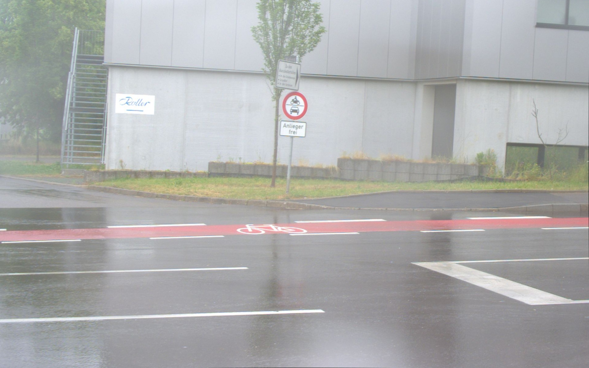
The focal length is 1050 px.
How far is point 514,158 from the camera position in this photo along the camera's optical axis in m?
30.1

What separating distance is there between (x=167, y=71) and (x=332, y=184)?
9.86 metres

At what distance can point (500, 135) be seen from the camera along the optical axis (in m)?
29.9

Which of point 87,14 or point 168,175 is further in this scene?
point 87,14

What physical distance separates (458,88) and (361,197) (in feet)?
40.3

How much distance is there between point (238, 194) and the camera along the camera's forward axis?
22346 millimetres

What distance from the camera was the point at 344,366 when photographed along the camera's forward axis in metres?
7.25

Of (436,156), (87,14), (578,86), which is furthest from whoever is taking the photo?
(87,14)

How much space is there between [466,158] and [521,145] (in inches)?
67.0

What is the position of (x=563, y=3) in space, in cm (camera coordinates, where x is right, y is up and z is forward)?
(773, 500, 2996)

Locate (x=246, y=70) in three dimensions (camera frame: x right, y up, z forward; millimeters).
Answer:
(-1470, 3466, 33546)

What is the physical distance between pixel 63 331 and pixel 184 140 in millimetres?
25609

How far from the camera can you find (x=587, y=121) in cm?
3022

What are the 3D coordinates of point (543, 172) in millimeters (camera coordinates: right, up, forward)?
(6782, 206, 28426)

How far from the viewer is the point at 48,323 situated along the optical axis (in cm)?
847

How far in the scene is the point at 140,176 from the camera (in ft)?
92.2

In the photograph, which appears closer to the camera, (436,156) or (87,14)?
(436,156)

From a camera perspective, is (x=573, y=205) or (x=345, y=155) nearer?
(x=573, y=205)

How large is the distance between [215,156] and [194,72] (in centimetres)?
275

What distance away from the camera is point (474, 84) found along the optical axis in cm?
2970

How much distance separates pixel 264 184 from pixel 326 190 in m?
3.19

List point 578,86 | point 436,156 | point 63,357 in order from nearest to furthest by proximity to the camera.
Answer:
1. point 63,357
2. point 578,86
3. point 436,156

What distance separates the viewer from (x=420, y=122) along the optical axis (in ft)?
114
